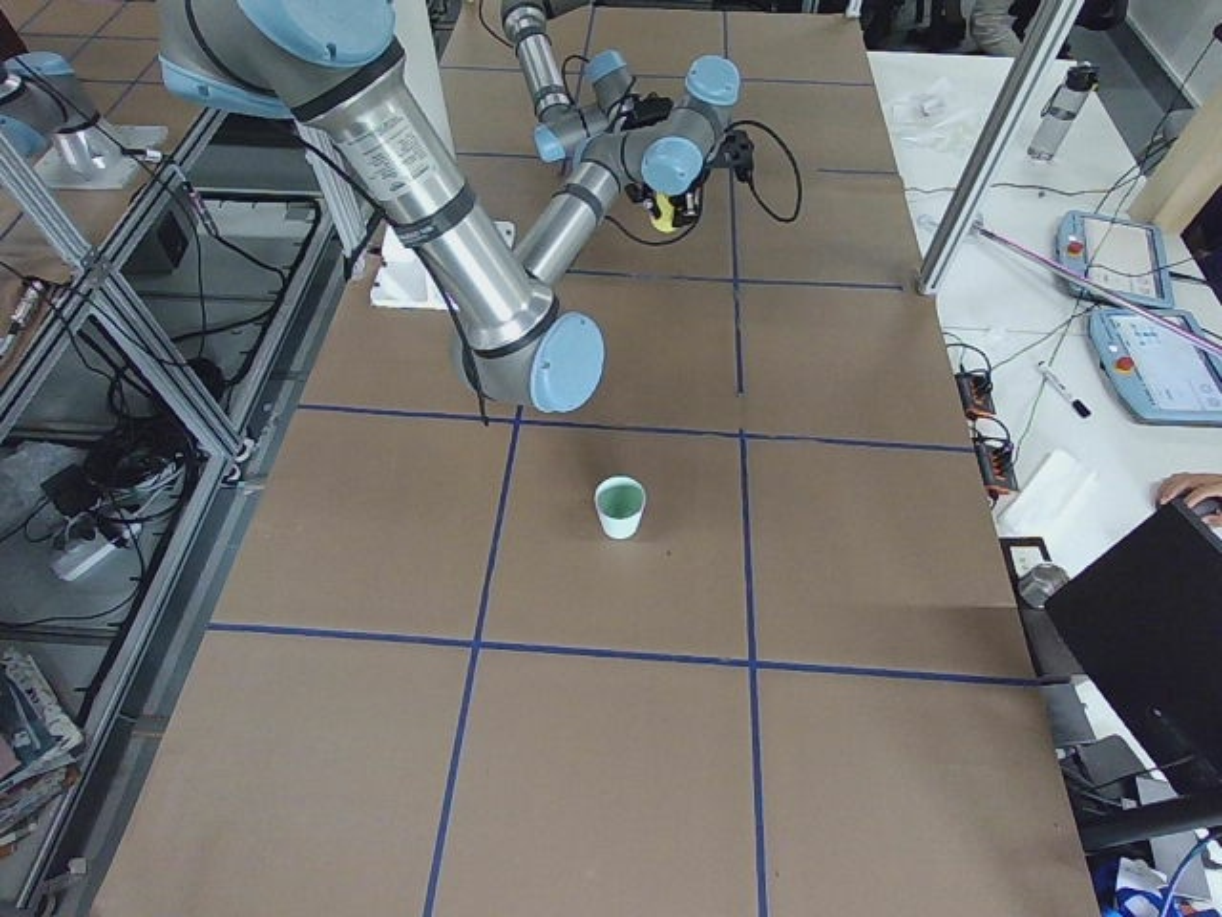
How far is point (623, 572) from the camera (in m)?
1.087
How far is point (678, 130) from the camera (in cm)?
97.1
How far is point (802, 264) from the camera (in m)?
1.499
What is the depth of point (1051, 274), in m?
1.621
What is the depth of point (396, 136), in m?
0.639
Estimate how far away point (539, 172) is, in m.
1.665
